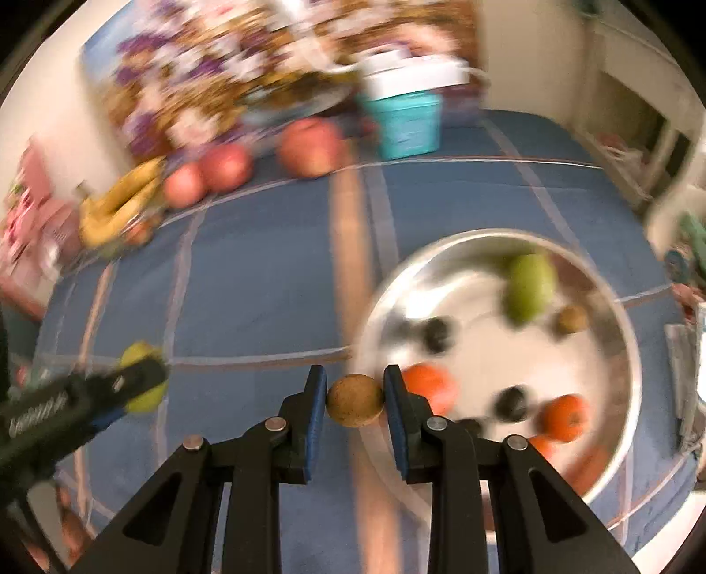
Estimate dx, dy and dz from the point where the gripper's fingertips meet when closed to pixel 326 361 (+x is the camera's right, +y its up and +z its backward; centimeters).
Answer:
(-2.0, -0.8, -7.1)

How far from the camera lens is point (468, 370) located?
0.596ft

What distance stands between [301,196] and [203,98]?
238 mm

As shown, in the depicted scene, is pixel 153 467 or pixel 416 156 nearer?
pixel 153 467

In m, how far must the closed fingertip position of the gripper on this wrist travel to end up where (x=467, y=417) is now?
0.086

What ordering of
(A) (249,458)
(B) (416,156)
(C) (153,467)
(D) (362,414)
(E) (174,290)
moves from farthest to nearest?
1. (B) (416,156)
2. (E) (174,290)
3. (C) (153,467)
4. (D) (362,414)
5. (A) (249,458)

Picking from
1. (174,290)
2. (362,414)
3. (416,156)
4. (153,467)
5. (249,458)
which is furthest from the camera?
(416,156)

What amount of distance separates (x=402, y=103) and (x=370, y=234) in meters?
0.160

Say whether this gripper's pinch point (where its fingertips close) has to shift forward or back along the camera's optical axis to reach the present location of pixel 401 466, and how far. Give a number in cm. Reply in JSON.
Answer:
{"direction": "back", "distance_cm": 5.8}

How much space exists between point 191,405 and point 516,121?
60.7cm

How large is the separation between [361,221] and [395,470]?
0.680 feet

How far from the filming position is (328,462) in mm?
166

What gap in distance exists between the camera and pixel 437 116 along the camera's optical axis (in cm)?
31.1

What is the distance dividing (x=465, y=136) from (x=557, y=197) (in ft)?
0.513

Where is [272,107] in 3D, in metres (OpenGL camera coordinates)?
(-0.112, 0.274, -0.297)

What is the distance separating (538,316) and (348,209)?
7.96 inches

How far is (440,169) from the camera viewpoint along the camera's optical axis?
10.83 inches

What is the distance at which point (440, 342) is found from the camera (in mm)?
184

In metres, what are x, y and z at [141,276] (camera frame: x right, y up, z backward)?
(-0.283, 0.035, -0.283)

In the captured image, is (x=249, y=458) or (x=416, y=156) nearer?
(x=249, y=458)

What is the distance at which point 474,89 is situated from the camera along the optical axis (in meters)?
0.268

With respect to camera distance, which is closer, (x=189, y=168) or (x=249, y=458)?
(x=249, y=458)

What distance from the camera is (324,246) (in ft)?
0.796

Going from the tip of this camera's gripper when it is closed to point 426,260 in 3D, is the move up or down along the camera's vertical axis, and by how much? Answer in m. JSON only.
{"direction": "up", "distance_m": 0.068}

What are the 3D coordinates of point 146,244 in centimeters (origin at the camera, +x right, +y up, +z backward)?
(-30.6, 8.7, -31.2)

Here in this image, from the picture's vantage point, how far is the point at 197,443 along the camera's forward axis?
2.45 inches

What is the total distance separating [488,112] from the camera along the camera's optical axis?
344mm
